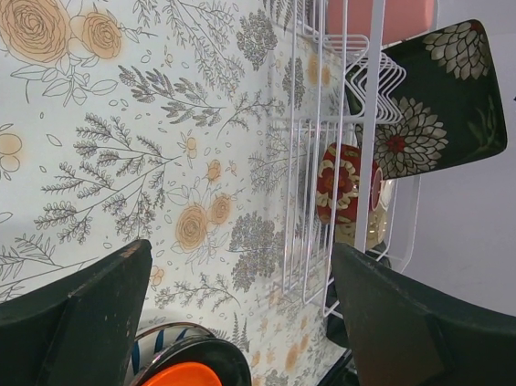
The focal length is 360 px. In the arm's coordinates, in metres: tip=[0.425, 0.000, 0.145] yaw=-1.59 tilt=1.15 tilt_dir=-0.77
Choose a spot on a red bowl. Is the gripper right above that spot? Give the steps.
Red bowl: pixel (349, 174)
Spot straight below the gripper: (71, 217)
Error right in the picture ≈ 0.325 m
Error up in the picture ≈ 0.012 m
Picture right, in the arm's axes = (cos(yaw), sin(yaw)) = (cos(-1.59), sin(-1.59)) = (-0.019, -1.000)
Picture up, in the arm's axes = (-sin(yaw), cos(yaw)) = (1.000, -0.019)
Move = error right × picture right + error up × picture up = 0.325 × (-0.019, -1.000) + 0.012 × (1.000, -0.019) = (0.006, -0.325) m
Goal = tip + move = (0.425, 0.000) + (0.006, -0.325) = (0.431, -0.325) m
Distance to move = √(0.006² + (-0.325)²) = 0.325 m
Lined up (within 0.02 m)? 0.325 ≥ 0.02, so no
